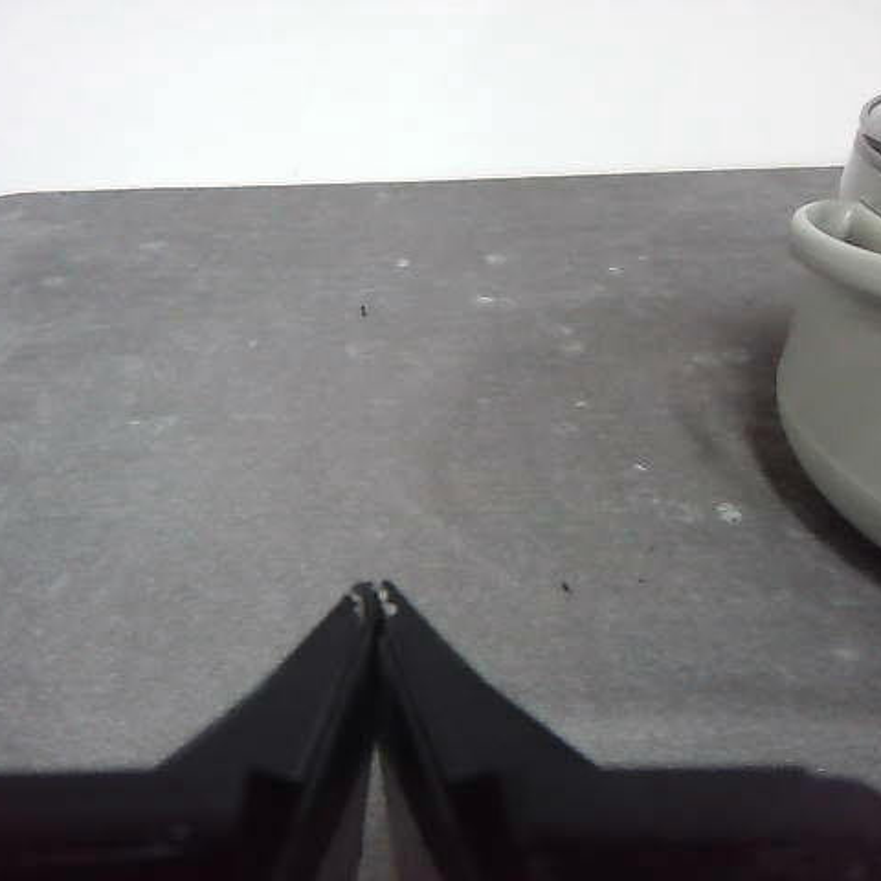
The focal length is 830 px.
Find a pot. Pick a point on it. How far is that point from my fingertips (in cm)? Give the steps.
Where the fingertips would meet: at (372, 609), depth ≈ 13.3 cm
Pot: at (863, 366), depth ≈ 29.0 cm
Forward = object depth − fingertip depth = 29.0 − 13.3 = 15.7 cm
Right of the fingertips ≈ 17.0 cm
Down from the fingertips ≈ -5.3 cm
Straight-line distance = √(forward² + right² + down²) = √(15.7² + 17.0² + (-5.3)²) = 23.7 cm
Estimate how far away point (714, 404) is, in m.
0.424
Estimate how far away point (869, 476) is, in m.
0.298
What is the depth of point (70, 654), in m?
0.289
